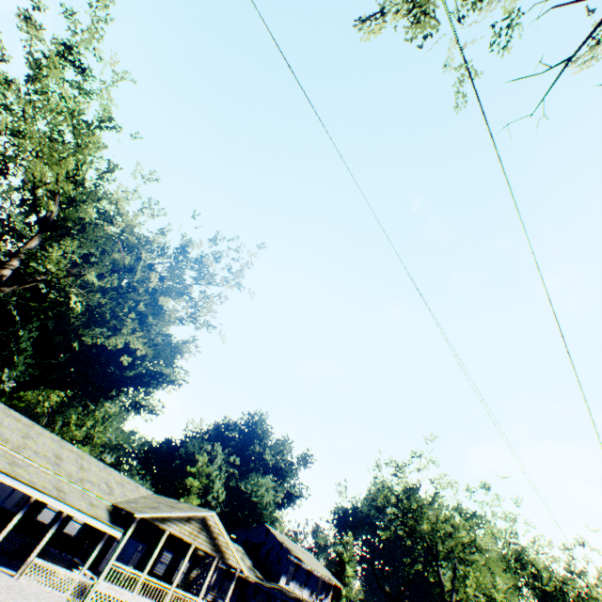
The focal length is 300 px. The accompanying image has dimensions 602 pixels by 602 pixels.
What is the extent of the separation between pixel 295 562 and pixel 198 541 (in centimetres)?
2148

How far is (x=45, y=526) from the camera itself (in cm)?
2027

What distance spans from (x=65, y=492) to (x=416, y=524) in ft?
116

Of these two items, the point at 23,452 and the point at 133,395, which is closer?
the point at 23,452

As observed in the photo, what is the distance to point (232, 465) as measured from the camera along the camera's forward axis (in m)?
56.0

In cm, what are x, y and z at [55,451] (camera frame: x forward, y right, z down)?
(2300, -1872, 1154)

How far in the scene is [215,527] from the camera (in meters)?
23.6

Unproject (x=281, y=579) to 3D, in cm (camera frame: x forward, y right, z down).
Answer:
(3494, -224, 3237)

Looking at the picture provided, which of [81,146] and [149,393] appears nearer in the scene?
[81,146]

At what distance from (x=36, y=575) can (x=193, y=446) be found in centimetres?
4278

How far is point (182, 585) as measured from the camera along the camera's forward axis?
25234 millimetres

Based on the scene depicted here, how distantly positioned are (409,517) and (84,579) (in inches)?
1262

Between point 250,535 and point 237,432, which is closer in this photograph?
point 250,535

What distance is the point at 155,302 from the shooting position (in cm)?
1578

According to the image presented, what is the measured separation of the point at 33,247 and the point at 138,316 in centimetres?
4252

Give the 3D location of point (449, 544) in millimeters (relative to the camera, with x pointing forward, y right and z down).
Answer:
(34875, 17165, 28172)

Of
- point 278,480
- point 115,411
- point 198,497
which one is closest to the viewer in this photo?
point 198,497

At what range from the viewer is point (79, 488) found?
21.5m

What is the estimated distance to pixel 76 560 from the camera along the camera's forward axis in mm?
20422

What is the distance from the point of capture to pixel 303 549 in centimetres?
4331

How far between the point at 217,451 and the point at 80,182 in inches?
2024

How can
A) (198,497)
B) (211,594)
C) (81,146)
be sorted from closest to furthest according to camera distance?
(81,146)
(211,594)
(198,497)

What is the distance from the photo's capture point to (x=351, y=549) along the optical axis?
63.5 m
